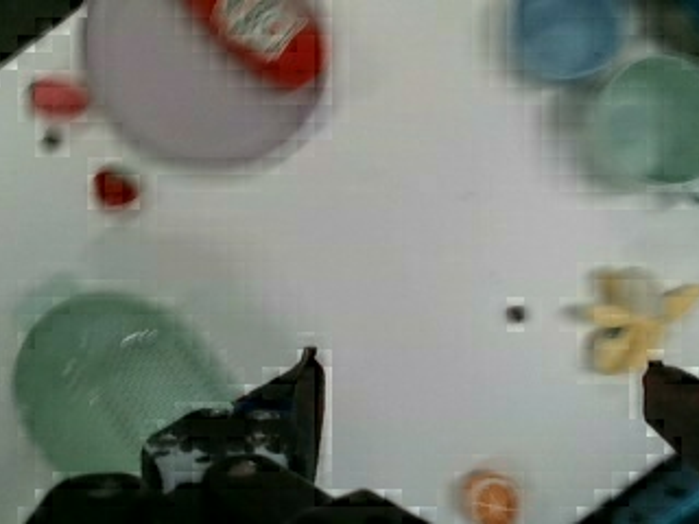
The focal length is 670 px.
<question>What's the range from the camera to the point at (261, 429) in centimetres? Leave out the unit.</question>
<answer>11.8</answer>
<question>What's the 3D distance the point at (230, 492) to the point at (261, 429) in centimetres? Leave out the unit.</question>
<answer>2.1</answer>
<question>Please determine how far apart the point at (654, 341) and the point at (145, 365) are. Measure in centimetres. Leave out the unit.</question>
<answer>50.3</answer>
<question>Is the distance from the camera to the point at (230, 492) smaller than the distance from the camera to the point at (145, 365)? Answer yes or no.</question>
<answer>Yes</answer>
